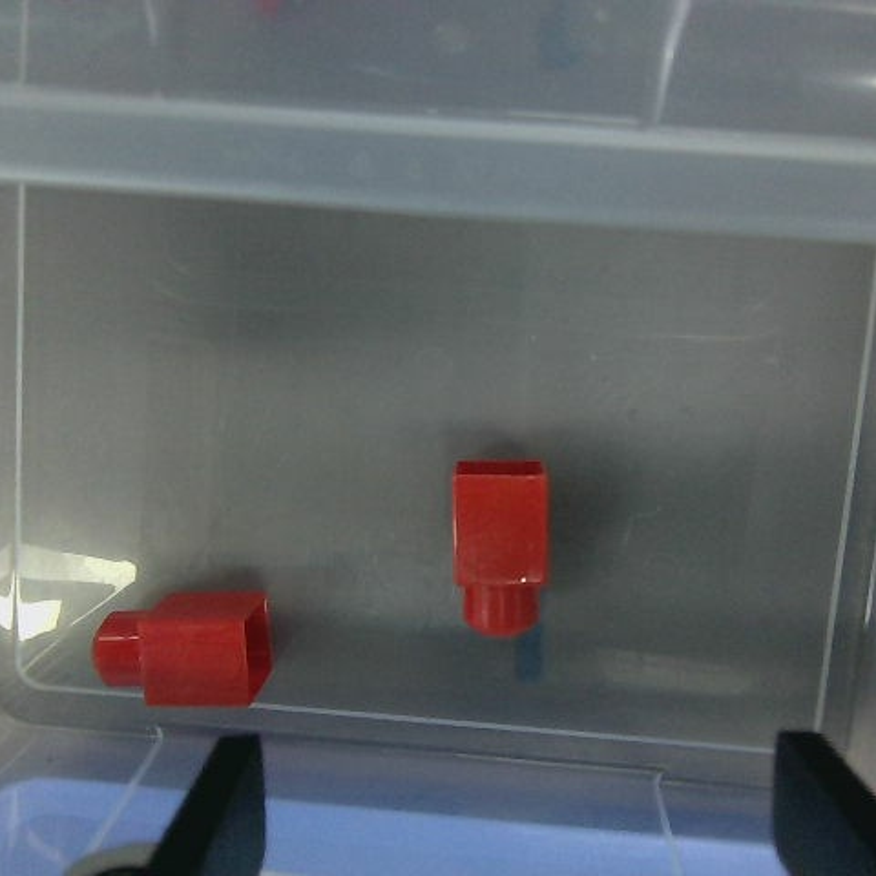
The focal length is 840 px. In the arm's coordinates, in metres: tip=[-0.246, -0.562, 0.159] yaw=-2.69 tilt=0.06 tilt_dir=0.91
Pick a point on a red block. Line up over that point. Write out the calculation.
Red block: at (499, 497)
Going straight down, the gripper lands at: (514, 572)
Gap right in the picture: about -0.005 m
Gap up in the picture: about 0.025 m
Picture right, in the arm's axes = (cos(yaw), sin(yaw)) = (cos(-2.69), sin(-2.69)) = (-0.900, -0.436)
Picture up, in the arm's axes = (-sin(yaw), cos(yaw)) = (0.436, -0.900)
Move = gap right * picture right + gap up * picture up = -0.005 * (-0.900, -0.436) + 0.025 * (0.436, -0.900) = (0.015, -0.020) m
New position = tip + move = (-0.246, -0.562) + (0.015, -0.020) = (-0.231, -0.582) m
Distance to move = sqrt(0.015^2 + (-0.020)^2) = 0.025 m
Lined up before moving (within 0.02 m)? 0.025 >= 0.02, so no
